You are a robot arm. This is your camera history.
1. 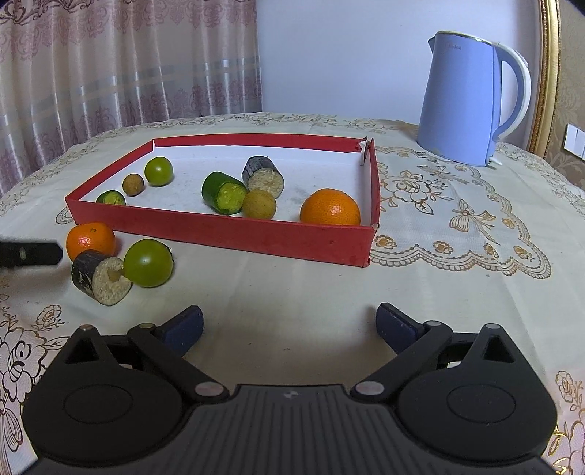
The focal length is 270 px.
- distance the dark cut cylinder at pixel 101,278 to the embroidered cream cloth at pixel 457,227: 0.302 m
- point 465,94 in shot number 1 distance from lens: 0.330 m
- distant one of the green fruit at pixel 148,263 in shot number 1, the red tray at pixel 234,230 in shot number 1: the red tray
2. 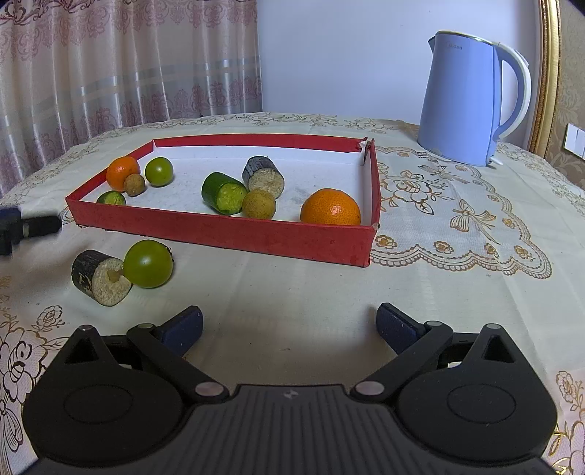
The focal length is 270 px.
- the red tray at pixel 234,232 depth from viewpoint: 0.192 m
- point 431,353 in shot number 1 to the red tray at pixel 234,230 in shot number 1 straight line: 0.153 m
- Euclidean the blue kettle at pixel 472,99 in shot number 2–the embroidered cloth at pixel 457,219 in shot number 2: 0.260 m
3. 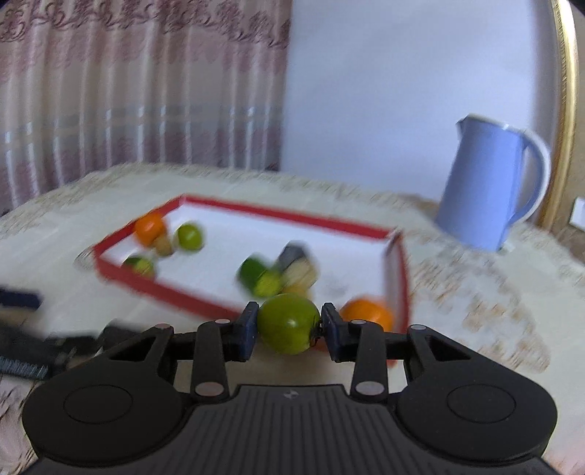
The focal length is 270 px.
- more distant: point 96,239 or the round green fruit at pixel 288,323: point 96,239
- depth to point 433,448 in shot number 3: 0.035 m
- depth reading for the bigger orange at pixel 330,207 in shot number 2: 0.182 m
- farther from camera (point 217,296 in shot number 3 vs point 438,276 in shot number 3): point 438,276 in shot number 3
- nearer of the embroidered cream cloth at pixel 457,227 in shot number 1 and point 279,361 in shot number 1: point 279,361 in shot number 1
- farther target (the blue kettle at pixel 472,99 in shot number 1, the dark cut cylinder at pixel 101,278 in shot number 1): the blue kettle
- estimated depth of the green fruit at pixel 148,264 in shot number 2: 0.163 m
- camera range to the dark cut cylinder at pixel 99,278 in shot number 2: 0.146 m
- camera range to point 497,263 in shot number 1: 0.189 m
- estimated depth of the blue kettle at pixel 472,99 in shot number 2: 0.326 m
